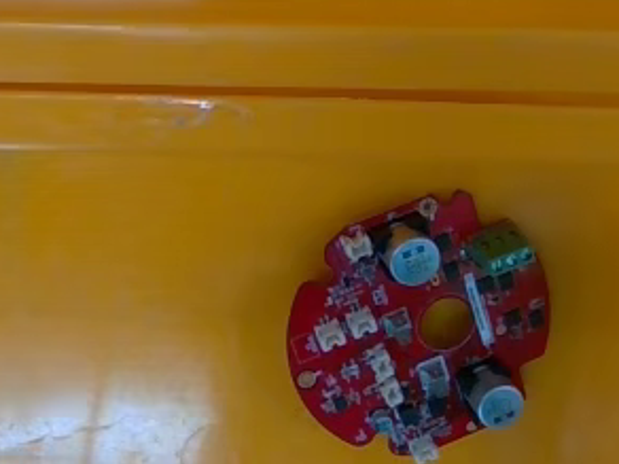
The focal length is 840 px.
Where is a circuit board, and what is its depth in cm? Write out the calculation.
Pixel: (361, 350)
Edges: (295, 386), (543, 272)
Apparent size = √((543 - 295)² + (386 - 272)²) = 273 px
Real size ≈ 9.1 cm
Distance from the camera = focal length · real size / apparent size = 840 · 9.1 / 273 = 28.0 cm
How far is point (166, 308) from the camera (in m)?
0.28
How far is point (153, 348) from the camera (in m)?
0.28
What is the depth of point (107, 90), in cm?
19.3
